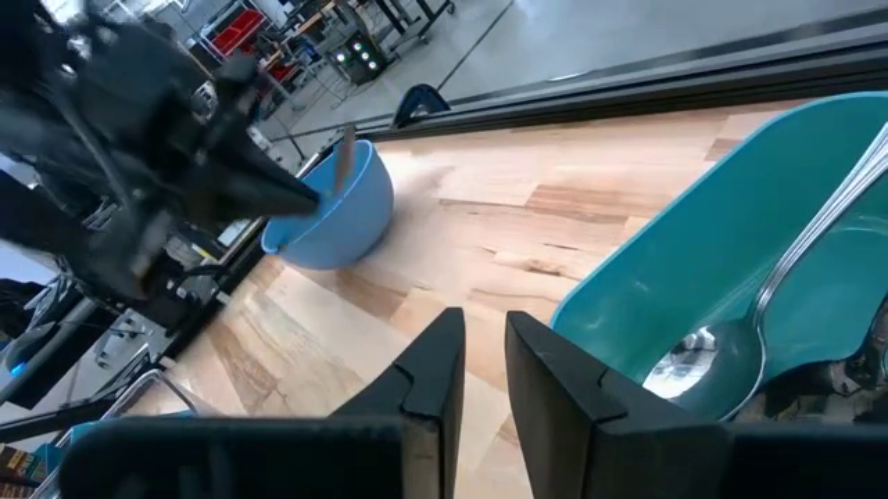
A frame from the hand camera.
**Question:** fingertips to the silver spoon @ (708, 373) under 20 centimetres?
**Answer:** Yes.

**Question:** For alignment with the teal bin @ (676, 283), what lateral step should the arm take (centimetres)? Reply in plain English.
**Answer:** The horizontal offset in the image from the tool tip to the teal bin @ (676, 283) is 8.8 centimetres to the right.

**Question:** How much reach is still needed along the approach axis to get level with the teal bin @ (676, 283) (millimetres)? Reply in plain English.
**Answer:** The fingertips would draw level with the teal bin @ (676, 283) after a forward move of 79 millimetres.

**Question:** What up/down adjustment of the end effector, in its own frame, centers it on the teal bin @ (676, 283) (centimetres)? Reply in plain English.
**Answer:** The gripper's vertical error to the teal bin @ (676, 283), expressed in its own frame, is 2.4 centimetres down.

